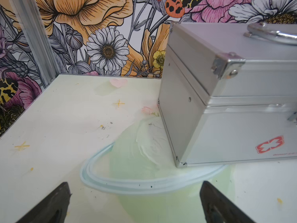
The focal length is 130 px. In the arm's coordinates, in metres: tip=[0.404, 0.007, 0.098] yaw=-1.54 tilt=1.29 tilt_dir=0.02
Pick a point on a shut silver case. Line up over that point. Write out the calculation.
Shut silver case: at (248, 103)
Where the gripper would land: (133, 221)
Gap right in the image ≈ 0.107 m
Gap up in the image ≈ 0.065 m
Image right, in the arm's axes = (cos(yaw), sin(yaw)) = (cos(-1.54), sin(-1.54)) = (0.031, -1.000)
Image up, in the arm's axes = (-sin(yaw), cos(yaw)) = (1.000, 0.031)
Move = gap right · image right + gap up · image up = 0.107 · (0.031, -1.000) + 0.065 · (1.000, 0.031) = (0.068, -0.105) m
Target = tip + move = (0.404, 0.007) + (0.068, -0.105) = (0.472, -0.098) m
Distance to move = √(0.068² + (-0.105)²) = 0.125 m
Lined up to begin with (within 0.02 m)? 0.125 ≥ 0.02, so no
